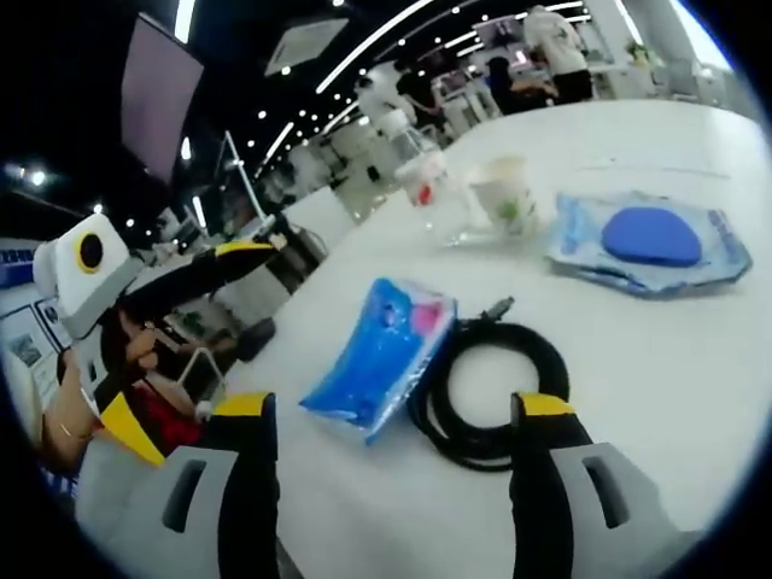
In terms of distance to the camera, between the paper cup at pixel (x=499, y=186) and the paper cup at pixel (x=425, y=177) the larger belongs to the paper cup at pixel (x=425, y=177).
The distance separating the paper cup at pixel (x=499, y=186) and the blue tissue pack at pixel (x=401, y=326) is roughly 153 mm.
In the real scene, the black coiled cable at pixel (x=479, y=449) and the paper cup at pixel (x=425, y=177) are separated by 252 mm, point to point.
